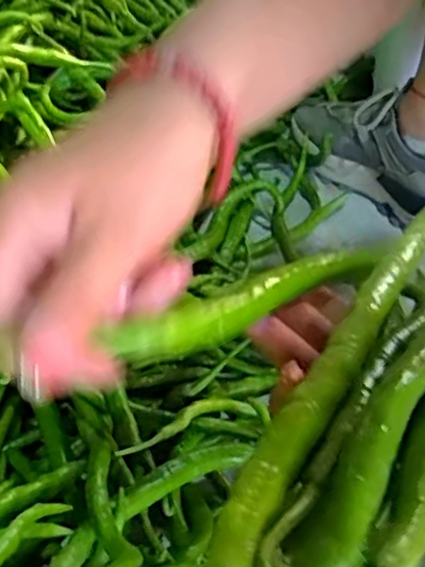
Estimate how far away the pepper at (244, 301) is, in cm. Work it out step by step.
Edges: (106, 349), (385, 252)
Real size ~ 11.9 cm
Apparent size = sqrt((385 - 106)**2 + (349 - 252)**2) = 295 px
Focal length ~ 670 px
Depth = focal length * real size / apparent size = 670 * 11.9 / 295 = 27.0 cm
